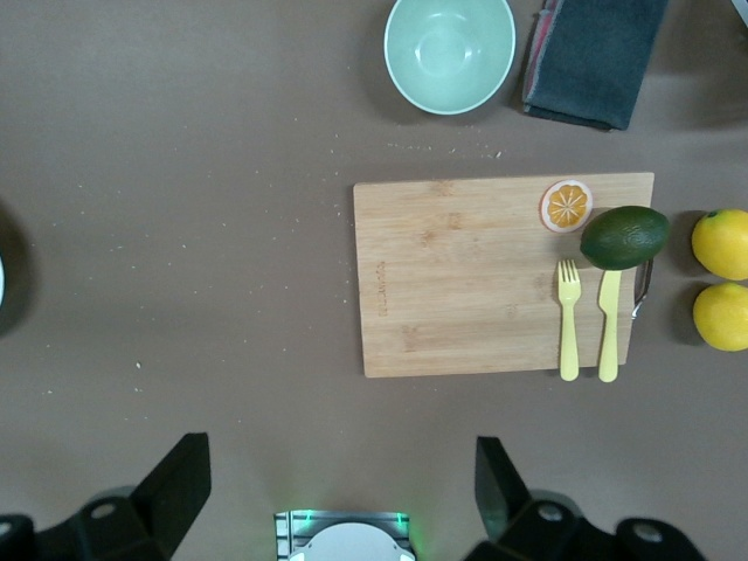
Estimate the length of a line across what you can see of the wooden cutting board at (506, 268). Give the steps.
Real span ~ 23.7 cm
Edge pixels: (503, 177), (511, 370)
Span in the image = sqrt((511 - 503)**2 + (370 - 177)**2) = 193 px
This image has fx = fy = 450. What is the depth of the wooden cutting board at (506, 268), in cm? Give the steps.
Depth = focal length * real span / span in the image = 450 * 23.7 / 193 = 55.3 cm
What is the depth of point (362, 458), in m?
0.62
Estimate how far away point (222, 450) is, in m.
0.61
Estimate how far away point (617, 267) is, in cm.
46.9
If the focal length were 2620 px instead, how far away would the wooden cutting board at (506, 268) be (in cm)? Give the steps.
Depth = focal length * real span / span in the image = 2620 * 23.7 / 193 = 321.7 cm
